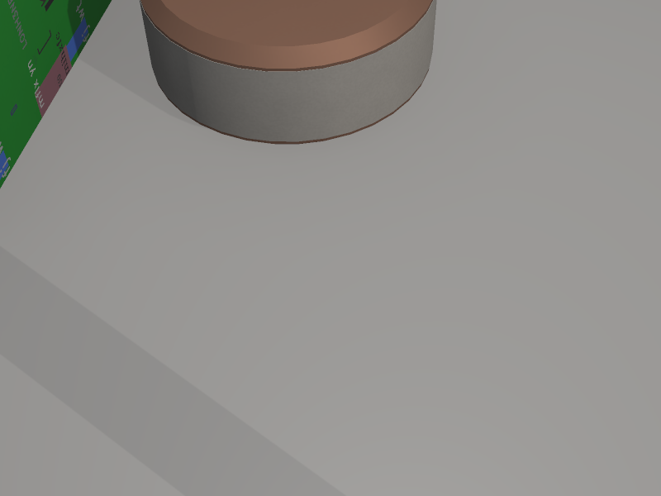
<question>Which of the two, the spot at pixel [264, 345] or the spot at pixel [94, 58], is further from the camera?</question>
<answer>the spot at pixel [94, 58]</answer>
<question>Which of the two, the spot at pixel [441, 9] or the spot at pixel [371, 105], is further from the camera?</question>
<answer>the spot at pixel [441, 9]</answer>
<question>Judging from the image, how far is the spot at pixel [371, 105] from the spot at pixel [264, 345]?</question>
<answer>~7.7 cm</answer>
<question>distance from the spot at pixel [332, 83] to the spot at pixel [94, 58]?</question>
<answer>~8.7 cm</answer>
